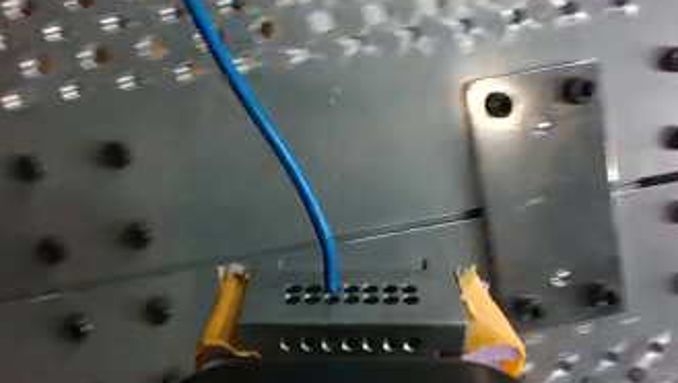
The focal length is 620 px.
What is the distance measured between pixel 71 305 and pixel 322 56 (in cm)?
13.0

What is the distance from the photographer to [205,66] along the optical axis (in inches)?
8.66

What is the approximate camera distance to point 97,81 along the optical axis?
21.7 centimetres

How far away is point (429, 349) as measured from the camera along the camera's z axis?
0.11 meters

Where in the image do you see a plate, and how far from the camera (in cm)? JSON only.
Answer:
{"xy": [545, 194], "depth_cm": 23.5}

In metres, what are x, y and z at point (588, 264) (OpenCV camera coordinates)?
(0.096, 0.028, 0.240)

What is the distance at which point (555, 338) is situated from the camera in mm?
249

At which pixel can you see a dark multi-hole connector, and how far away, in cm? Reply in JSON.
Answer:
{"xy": [353, 320], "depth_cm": 10.8}

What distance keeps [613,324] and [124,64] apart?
0.693ft

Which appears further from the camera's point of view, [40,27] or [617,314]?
[617,314]

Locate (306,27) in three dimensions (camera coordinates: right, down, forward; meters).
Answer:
(-0.012, -0.058, 0.221)

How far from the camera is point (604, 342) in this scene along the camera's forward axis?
25.1cm

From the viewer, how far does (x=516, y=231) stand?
23.6cm

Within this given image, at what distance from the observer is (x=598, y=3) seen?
0.756 ft

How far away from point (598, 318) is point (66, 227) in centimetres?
20.4

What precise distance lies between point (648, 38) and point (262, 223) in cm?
16.0

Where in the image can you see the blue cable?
[260,118]

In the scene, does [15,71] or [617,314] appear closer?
[15,71]

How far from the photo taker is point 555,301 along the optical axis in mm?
242
